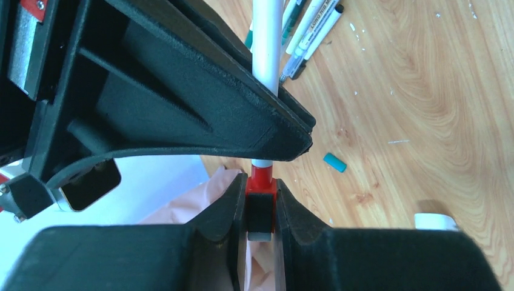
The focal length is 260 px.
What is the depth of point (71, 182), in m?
0.159
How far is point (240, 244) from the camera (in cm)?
8.5
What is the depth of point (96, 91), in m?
0.100
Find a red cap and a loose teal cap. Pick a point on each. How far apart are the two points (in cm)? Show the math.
Red cap: pixel (261, 176), depth: about 10.9 cm
Loose teal cap: pixel (334, 162), depth: about 34.7 cm
Difference in the image plane: about 9.7 cm
Depth difference = 34.7 - 10.9 = 23.8 cm
Total distance = sqrt(difference in the image plane^2 + depth difference^2) = sqrt(9.7^2 + 23.8^2) = 25.7 cm
